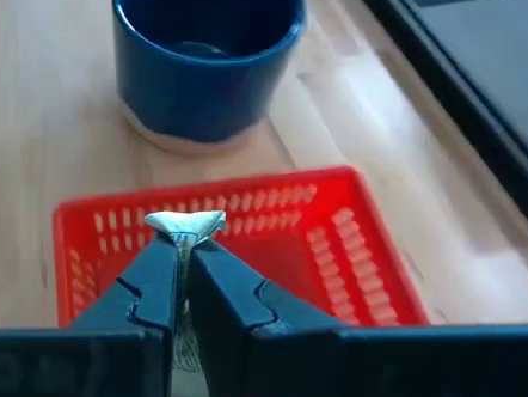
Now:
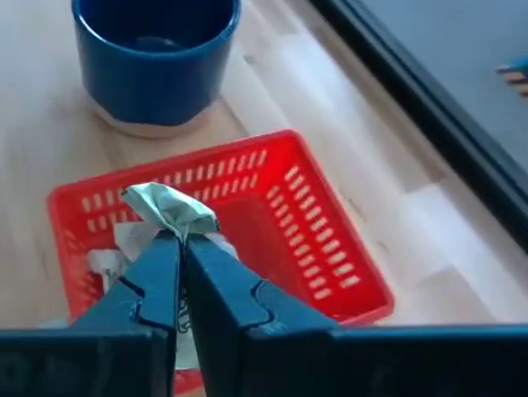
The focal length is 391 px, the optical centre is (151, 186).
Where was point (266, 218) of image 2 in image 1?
[306, 261]
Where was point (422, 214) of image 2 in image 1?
[495, 284]
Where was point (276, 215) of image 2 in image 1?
[317, 260]
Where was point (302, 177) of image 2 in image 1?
[354, 221]
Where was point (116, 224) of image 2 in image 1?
[131, 247]
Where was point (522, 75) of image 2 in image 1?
out of view
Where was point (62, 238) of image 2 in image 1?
[64, 258]
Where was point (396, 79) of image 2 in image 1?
[475, 119]
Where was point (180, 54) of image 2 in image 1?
[227, 63]
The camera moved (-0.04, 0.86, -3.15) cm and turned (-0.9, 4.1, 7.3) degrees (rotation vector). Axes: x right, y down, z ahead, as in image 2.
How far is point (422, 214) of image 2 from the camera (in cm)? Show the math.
Match in image 1: (495, 284)
Lens distortion: too large to triangulate
Estimated depth ≈ 27.4 cm
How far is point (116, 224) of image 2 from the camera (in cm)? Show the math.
Match in image 1: (131, 247)
Lens distortion: small
Without the rotation = (131, 247) rotated by (0.9, -4.1, -7.3) degrees = (111, 245)
Parallax in y = 245 − 224 = 21 px
Pixels from centre = 245 − 186 = 59 px
Depth = (focal length × move down − pixels from centre × move ahead) / parallax = (391 × 0.86 − 59 × (-3.15)) / 21 = (336.26 − (-185.85)) / 21 = 522.11 / 21 = 24.9 cm
